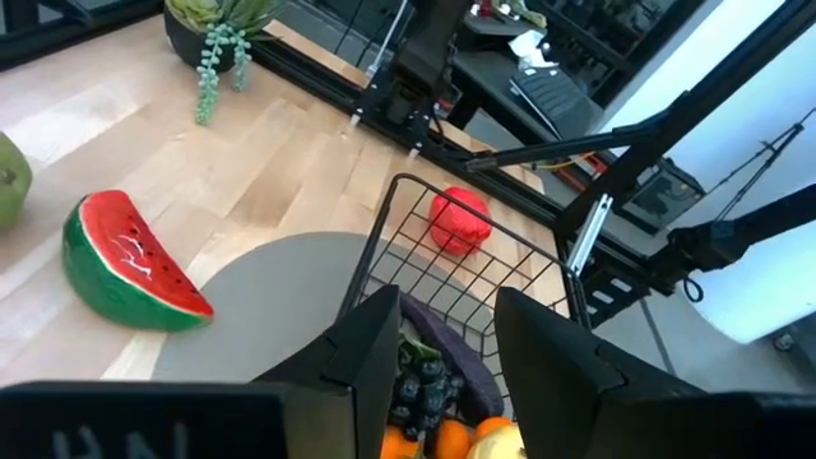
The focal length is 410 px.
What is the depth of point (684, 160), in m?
3.591
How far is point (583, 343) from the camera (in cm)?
7.1
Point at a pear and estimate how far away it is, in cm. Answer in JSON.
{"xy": [15, 171], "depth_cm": 29.4}
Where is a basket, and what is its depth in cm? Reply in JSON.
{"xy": [409, 268], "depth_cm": 50.8}
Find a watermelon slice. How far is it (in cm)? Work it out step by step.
Pixel: (129, 279)
Endpoints: (74, 208), (167, 330)
Span in pixels = √((167 − 74)² + (330 − 208)²) = 153 px
True span ≈ 11.5 cm
Depth = focal length × true span ÷ span in pixels = 410 × 11.5 ÷ 153 = 30.8 cm
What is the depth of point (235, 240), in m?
0.409
